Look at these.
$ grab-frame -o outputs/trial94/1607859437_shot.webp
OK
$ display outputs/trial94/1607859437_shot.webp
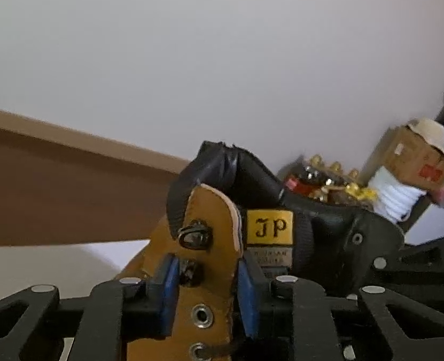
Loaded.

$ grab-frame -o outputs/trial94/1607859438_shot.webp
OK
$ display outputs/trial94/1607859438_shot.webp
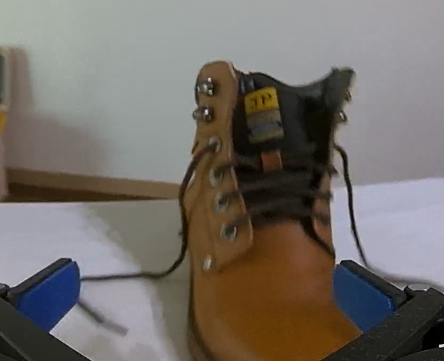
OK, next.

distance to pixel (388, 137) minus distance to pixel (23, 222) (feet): 4
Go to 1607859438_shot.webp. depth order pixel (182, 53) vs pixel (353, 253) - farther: pixel (182, 53)
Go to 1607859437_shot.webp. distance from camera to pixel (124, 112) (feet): 5
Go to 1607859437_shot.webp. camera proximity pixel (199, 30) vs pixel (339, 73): pixel (199, 30)
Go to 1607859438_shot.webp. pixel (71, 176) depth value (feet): 6
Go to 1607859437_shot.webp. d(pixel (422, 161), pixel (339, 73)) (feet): 2
